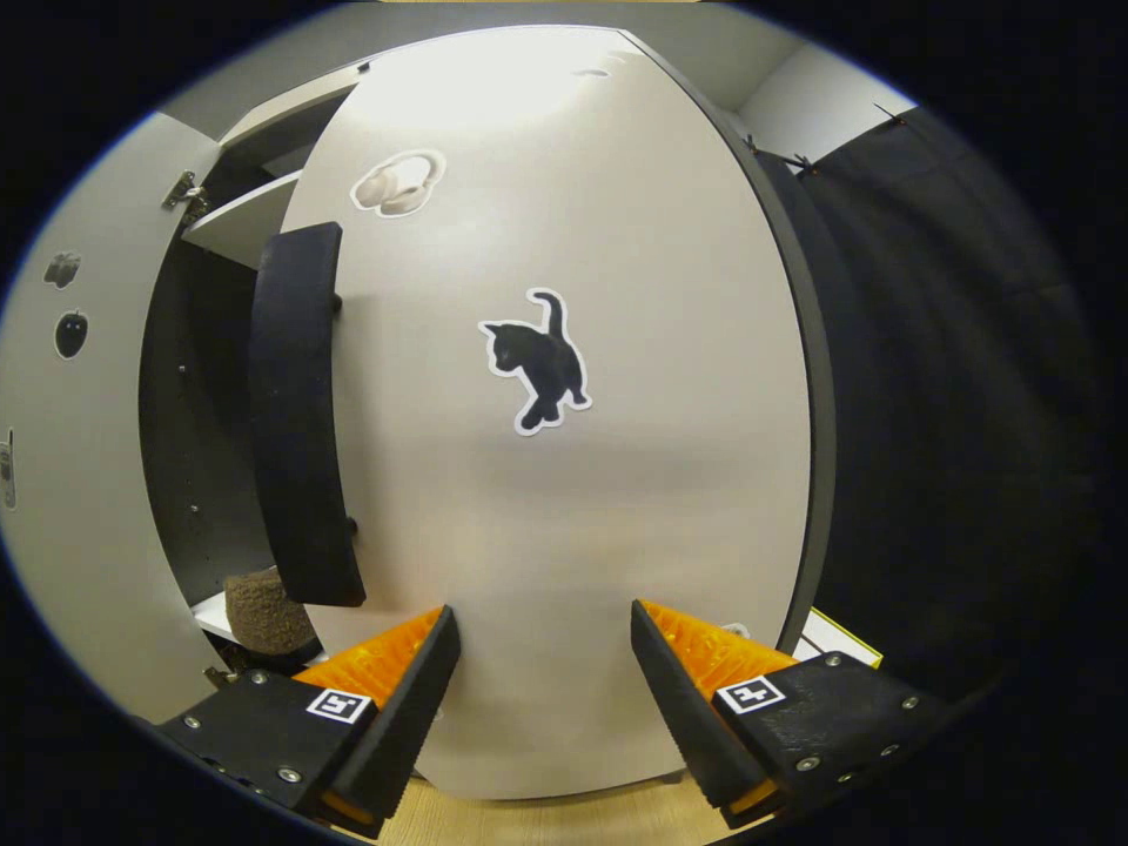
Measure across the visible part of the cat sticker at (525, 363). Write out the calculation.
Actual size: about 3.2 cm
Endpoints: (494, 374), (576, 347)
Size in pixels = sqrt((576 - 494)^2 + (374 - 347)^2) = 86 px
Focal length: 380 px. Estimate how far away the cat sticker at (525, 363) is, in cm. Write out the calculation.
Distance = focal length * actual size / size in pixels = 380 * 3.2 / 86 = 14.1 cm
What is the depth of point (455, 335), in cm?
12.9
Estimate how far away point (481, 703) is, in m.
0.137
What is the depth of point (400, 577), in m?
0.132
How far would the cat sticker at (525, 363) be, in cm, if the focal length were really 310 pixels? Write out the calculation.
Distance = focal length * actual size / size in pixels = 310 * 3.2 / 86 = 11.5 cm
